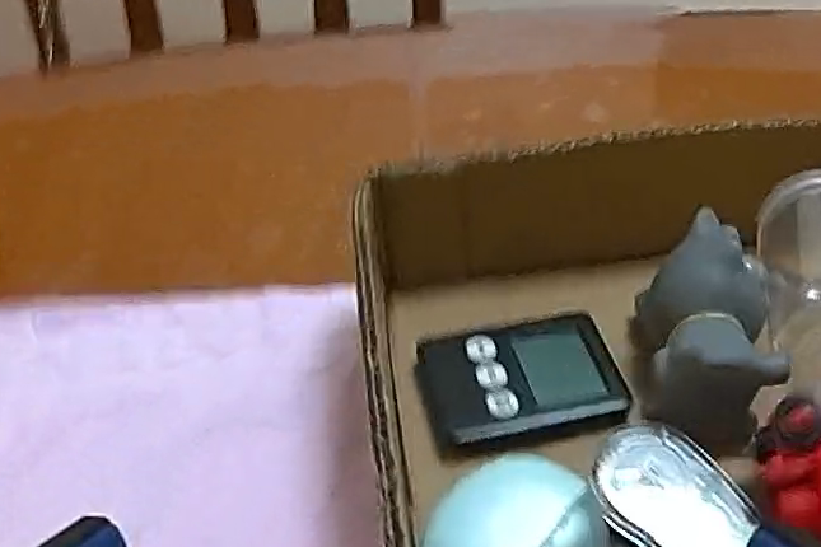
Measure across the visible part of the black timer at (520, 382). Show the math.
Real size ≈ 7.1 cm
Edge pixels: (420, 400), (614, 367)
Size in the image = sqrt((614 - 420)^2 + (400 - 367)^2) = 197 px
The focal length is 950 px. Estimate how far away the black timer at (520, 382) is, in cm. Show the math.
Distance = focal length * real size / size in the image = 950 * 7.1 / 197 = 34.2 cm
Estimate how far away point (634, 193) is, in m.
0.381
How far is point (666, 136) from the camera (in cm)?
36.6
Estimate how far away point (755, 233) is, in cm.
37.3
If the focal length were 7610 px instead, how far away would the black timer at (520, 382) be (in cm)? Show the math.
Distance = focal length * real size / size in the image = 7610 * 7.1 / 197 = 274.3 cm
